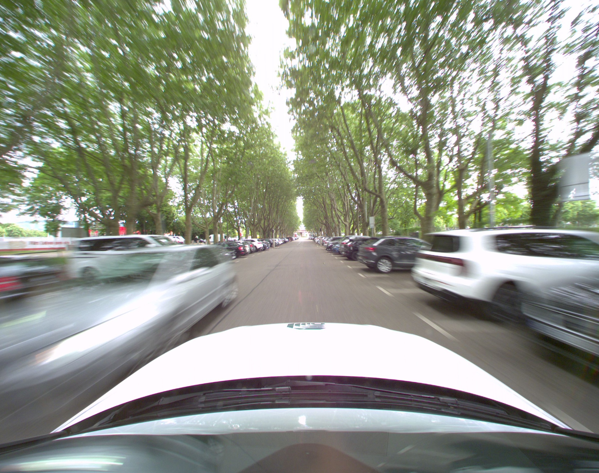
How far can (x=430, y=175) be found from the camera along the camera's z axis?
1339 centimetres

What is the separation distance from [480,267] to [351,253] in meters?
10.5

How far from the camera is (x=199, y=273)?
13.0 feet

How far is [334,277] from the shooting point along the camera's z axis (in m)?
8.46

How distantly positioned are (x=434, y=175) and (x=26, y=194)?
1409 inches

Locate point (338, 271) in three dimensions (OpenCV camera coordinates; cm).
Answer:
(168, 147, 991)

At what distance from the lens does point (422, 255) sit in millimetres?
5154

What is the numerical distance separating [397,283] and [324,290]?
2.39 m

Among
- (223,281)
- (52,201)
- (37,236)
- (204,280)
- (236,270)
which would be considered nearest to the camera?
(204,280)

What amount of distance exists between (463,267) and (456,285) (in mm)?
345

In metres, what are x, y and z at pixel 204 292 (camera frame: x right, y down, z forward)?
(-1.60, 0.93, 3.94)

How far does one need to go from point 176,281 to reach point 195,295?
358 millimetres

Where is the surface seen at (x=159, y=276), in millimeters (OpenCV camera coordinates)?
(-2199, 613, 3651)

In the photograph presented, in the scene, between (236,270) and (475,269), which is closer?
(475,269)

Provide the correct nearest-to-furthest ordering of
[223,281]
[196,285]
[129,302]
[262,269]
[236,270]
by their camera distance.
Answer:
[129,302], [196,285], [223,281], [236,270], [262,269]

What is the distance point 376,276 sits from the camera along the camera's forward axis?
846 cm

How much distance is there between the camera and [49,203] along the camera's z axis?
41355mm

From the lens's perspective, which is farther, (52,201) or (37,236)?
(52,201)

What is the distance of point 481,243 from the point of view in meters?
4.18

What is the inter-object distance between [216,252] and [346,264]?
822 centimetres

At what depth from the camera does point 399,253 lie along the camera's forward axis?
9.35m

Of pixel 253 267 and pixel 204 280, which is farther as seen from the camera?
pixel 253 267

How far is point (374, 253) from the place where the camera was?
9.38 metres
